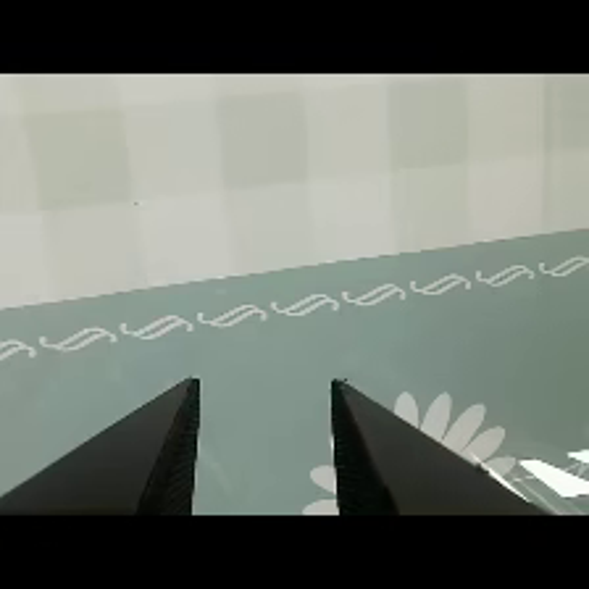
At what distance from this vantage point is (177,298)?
28.3 centimetres

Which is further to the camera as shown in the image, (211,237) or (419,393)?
(419,393)

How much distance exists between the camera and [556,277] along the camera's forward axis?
1.058 feet

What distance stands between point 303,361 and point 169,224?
0.296 feet

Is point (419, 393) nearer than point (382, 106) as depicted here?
No

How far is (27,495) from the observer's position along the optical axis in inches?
2.89

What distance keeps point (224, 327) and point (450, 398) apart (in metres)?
0.124

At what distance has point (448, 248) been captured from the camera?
30.6 centimetres

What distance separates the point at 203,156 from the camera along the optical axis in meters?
0.272

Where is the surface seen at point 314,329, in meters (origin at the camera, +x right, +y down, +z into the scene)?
(0.019, 0.012, 0.300)

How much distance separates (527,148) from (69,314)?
8.92 inches

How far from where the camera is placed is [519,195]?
1.009 ft

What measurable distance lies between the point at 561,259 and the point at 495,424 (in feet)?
0.303

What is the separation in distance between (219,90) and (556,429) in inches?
9.80

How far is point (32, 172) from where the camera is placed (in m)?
0.259

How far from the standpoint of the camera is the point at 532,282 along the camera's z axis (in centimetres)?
32.0

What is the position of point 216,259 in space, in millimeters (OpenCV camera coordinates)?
(-25, -21, 283)

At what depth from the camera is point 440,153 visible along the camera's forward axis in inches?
11.58

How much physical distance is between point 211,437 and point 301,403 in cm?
4.6

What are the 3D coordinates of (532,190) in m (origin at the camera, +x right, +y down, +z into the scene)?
(0.126, -0.056, 0.309)
